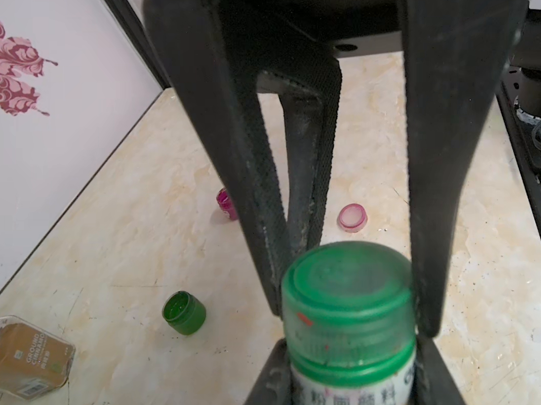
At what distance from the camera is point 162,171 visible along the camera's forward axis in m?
0.65

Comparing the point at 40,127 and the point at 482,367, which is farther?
the point at 40,127

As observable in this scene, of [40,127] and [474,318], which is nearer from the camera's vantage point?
[474,318]

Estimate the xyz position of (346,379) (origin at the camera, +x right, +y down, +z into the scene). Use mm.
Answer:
(17, 36, 77)

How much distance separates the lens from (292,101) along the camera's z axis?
12.1cm

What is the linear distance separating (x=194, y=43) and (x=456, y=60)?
5.5 cm

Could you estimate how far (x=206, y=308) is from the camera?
1.398ft

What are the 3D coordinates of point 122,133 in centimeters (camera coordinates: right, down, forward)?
(-30.8, -14.7, 83.2)

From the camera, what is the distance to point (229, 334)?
15.49 inches

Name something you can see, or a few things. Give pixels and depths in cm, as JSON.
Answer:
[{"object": "lid", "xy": [348, 290], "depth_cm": 7.9}]

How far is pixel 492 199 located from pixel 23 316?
23.75 inches

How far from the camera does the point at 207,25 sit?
7.3cm

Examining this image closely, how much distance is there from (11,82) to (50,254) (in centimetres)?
27.7

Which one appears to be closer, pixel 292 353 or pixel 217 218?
pixel 292 353

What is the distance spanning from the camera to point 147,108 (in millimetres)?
885

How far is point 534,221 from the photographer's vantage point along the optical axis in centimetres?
31.3

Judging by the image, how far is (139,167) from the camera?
0.69 meters

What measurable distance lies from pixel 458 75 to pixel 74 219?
0.69m
